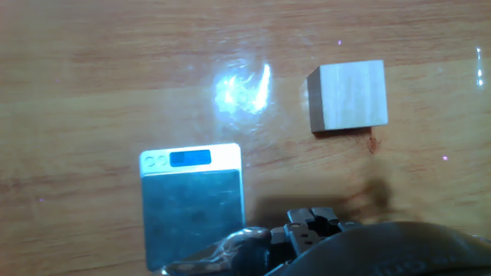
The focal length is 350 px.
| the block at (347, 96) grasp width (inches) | 3 |
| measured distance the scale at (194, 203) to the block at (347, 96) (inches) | 7 |
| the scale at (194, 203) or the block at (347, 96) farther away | scale |
